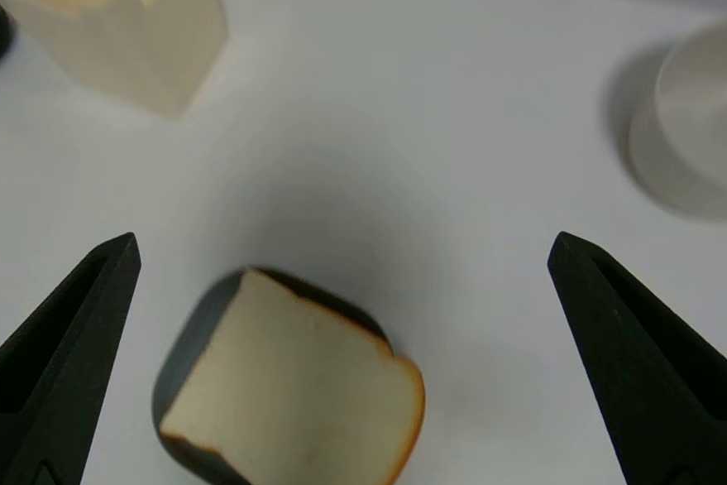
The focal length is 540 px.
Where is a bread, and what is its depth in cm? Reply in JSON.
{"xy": [292, 402], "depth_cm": 29.7}
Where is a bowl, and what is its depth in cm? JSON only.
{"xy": [723, 112], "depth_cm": 34.2}
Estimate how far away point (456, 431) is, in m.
0.320
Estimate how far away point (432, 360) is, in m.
0.334
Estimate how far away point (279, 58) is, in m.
0.423
